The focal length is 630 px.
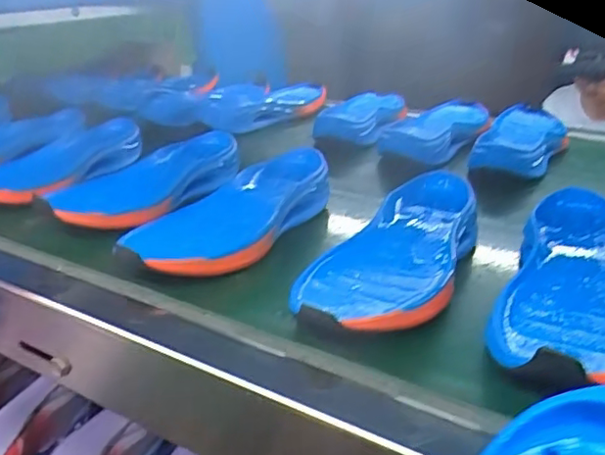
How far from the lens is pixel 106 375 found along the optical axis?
0.460 meters

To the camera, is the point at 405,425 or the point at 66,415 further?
the point at 66,415

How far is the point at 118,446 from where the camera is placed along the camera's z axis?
832 mm

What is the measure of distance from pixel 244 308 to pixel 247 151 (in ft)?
1.454

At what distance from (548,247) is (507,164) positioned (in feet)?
0.676

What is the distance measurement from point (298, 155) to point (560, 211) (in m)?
0.269

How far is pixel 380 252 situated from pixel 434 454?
0.635 feet

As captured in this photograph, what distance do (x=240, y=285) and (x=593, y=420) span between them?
300mm

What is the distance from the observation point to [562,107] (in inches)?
52.57

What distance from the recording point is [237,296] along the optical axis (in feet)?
1.573

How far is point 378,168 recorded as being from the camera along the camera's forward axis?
2.482 ft

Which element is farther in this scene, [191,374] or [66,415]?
[66,415]

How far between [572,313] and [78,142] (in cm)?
56.6

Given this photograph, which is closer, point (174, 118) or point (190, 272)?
point (190, 272)

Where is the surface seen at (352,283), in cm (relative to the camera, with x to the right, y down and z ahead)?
(3.6, 4.0, 45.0)

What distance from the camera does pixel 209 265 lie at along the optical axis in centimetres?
48.4

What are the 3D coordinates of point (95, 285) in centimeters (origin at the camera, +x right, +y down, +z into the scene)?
(-16.3, 4.6, 49.2)

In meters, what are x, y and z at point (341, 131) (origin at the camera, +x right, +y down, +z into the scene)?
(0.050, -0.123, 0.805)

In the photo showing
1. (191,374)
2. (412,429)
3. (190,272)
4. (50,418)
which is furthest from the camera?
(50,418)

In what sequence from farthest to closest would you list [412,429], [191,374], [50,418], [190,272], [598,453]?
[50,418]
[190,272]
[191,374]
[412,429]
[598,453]

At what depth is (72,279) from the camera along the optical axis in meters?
0.502

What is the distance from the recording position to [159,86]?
3.382 ft

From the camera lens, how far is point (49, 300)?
0.469 metres
